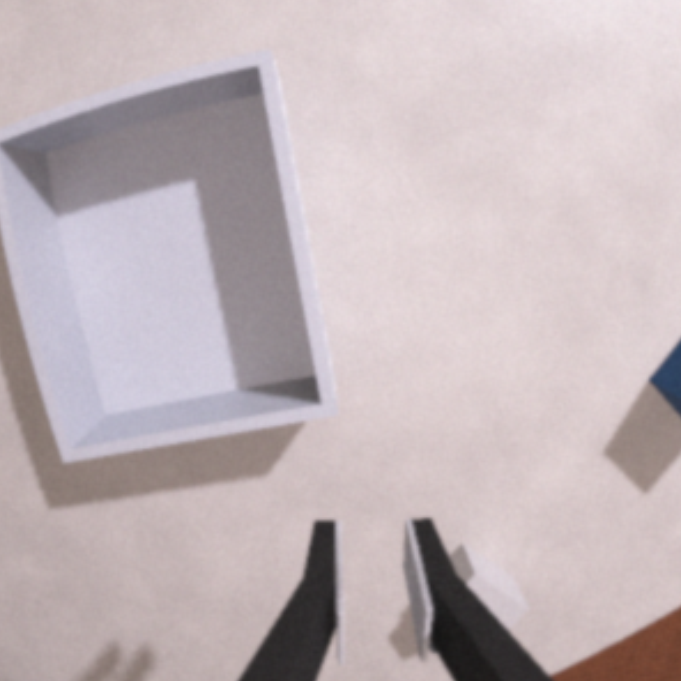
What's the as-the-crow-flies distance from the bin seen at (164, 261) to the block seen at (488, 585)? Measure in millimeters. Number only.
290

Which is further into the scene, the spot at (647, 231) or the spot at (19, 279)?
spot at (647, 231)

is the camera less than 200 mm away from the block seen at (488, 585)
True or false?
False

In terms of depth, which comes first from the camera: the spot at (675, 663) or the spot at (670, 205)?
spot at (670, 205)

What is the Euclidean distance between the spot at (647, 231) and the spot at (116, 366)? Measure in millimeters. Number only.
355

